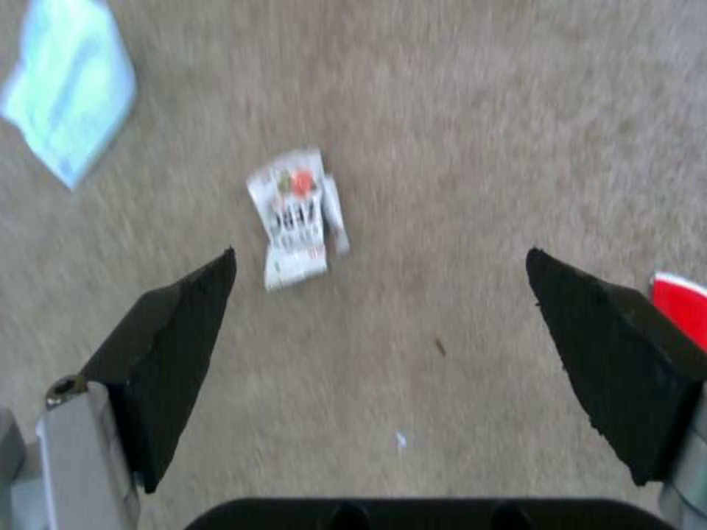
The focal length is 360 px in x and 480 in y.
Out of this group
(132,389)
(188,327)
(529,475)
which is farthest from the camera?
(529,475)

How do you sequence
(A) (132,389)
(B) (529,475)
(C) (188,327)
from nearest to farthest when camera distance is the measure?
(A) (132,389) → (C) (188,327) → (B) (529,475)

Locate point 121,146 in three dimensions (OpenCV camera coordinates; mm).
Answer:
(-190, -71, 290)

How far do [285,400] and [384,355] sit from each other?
0.251 feet

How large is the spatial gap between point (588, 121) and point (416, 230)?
6.36 inches

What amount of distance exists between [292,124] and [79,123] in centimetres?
16.1

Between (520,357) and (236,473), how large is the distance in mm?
216

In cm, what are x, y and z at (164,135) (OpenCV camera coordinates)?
(-15.5, -7.8, 29.1)

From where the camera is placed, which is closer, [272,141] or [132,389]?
[132,389]

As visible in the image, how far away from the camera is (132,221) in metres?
0.280

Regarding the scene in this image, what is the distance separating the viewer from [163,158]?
0.288 metres

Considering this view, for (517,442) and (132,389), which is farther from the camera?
(517,442)

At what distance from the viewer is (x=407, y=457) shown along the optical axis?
253 mm

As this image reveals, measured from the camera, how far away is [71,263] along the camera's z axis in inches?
10.81

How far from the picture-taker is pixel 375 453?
9.97 inches

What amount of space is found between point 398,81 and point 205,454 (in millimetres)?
264

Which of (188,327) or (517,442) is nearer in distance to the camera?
(188,327)

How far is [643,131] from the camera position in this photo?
291 mm

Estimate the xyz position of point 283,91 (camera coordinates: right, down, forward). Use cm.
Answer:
(-5.8, -10.7, 29.7)

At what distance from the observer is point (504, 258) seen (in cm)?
27.5

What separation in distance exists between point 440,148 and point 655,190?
17.5 cm

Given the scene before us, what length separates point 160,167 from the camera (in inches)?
11.29

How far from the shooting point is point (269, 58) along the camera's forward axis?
30.2 cm
